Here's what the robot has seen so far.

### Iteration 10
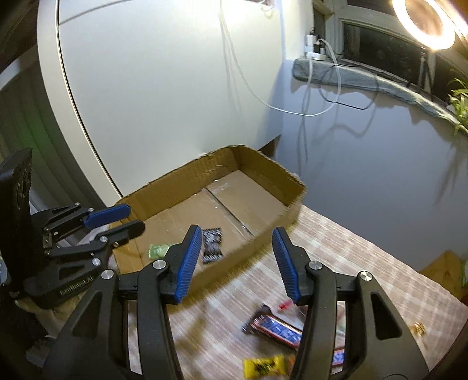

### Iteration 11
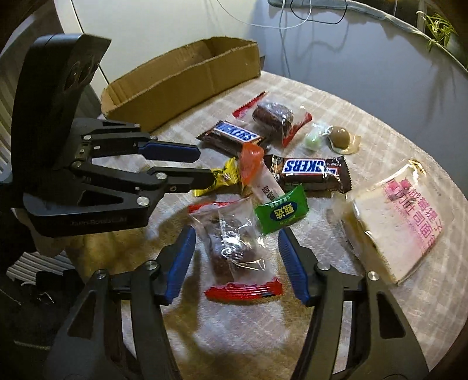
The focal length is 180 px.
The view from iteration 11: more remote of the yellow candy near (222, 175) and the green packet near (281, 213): yellow candy
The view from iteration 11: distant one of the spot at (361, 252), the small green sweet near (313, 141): small green sweet near (313, 141)
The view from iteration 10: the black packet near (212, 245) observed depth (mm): 237
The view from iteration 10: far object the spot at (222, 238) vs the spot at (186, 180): spot at (186, 180)
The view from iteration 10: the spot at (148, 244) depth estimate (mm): 251
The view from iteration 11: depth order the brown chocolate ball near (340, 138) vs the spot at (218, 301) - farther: brown chocolate ball near (340, 138)
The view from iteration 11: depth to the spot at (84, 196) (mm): 71
